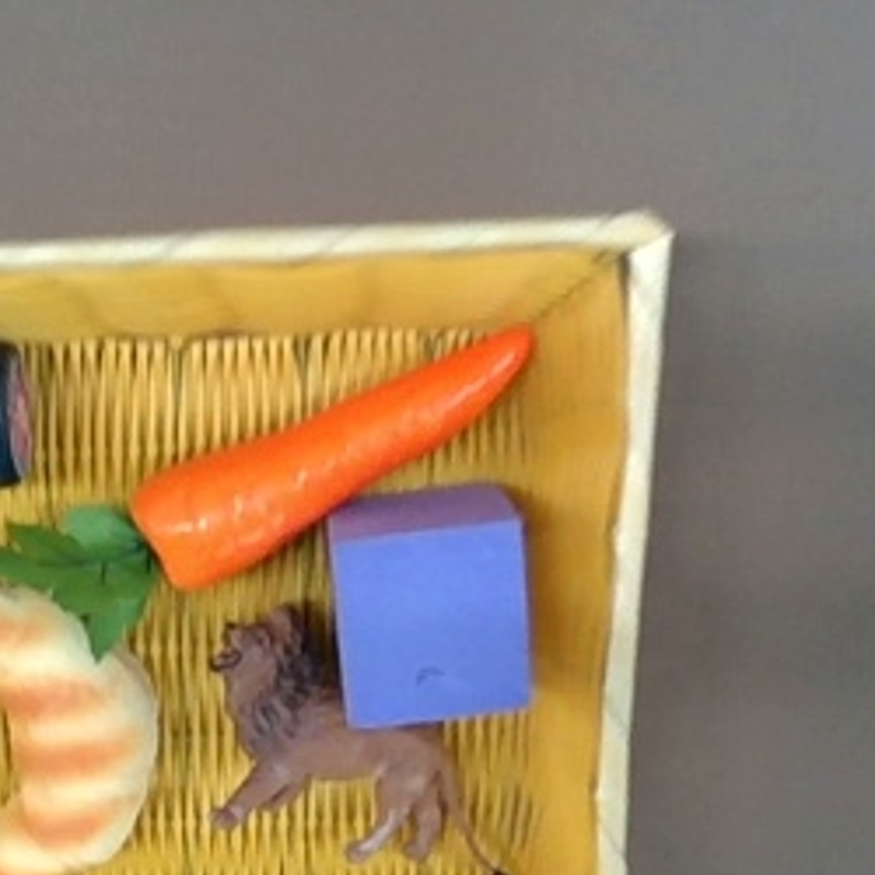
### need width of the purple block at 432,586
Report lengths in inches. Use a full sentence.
The real width of the purple block at 432,586 is roughly 2.3 inches.

